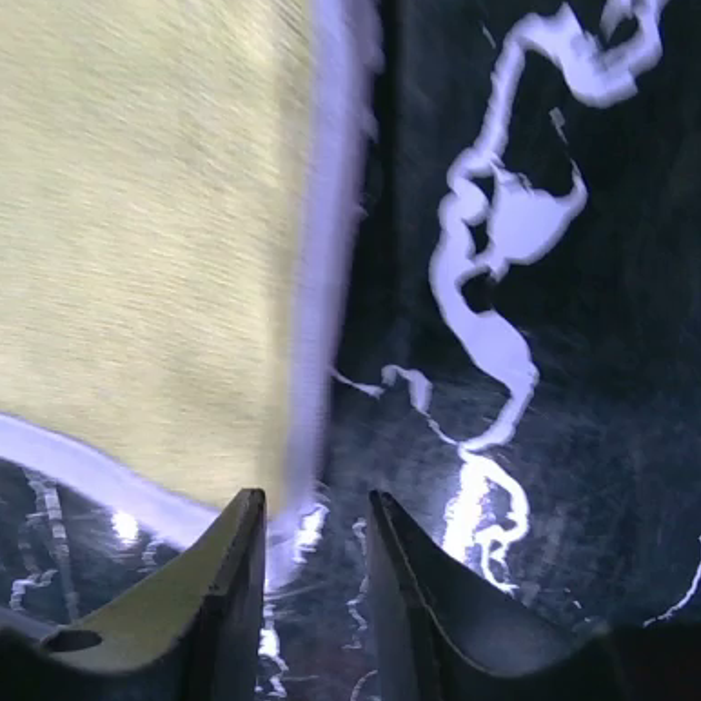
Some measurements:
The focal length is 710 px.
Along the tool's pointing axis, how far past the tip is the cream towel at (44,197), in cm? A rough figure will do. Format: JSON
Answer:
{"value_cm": 5}
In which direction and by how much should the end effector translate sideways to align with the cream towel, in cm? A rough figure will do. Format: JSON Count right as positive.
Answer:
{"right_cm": -6}
